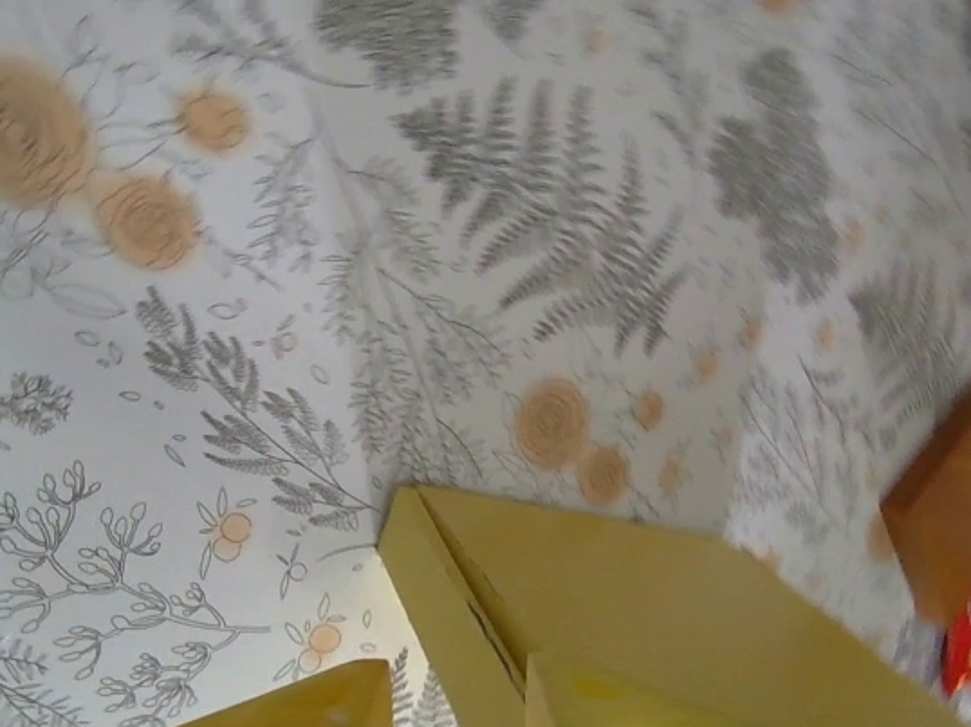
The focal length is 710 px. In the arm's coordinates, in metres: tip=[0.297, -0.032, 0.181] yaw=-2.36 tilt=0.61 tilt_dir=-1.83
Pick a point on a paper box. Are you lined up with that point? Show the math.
Paper box: at (659, 614)
Spot straight below the gripper: (198, 473)
Error right in the picture ≈ 0.139 m
Error up in the picture ≈ -0.056 m
Picture right, in the arm's axes = (cos(yaw), sin(yaw)) = (cos(-2.36), sin(-2.36)) = (-0.710, -0.704)
Picture up, in the arm's axes = (-sin(yaw), cos(yaw)) = (0.704, -0.710)
Move = error right · picture right + error up · picture up = 0.139 · (-0.710, -0.704) + (-0.056) · (0.704, -0.710) = (-0.138, -0.058) m
Goal = tip + move = (0.297, -0.032) + (-0.138, -0.058) = (0.159, -0.090) m
Length of the move = √((-0.138)² + (-0.058)²) = 0.150 m
Lined up (within 0.02 m)? 0.150 ≥ 0.02, so no
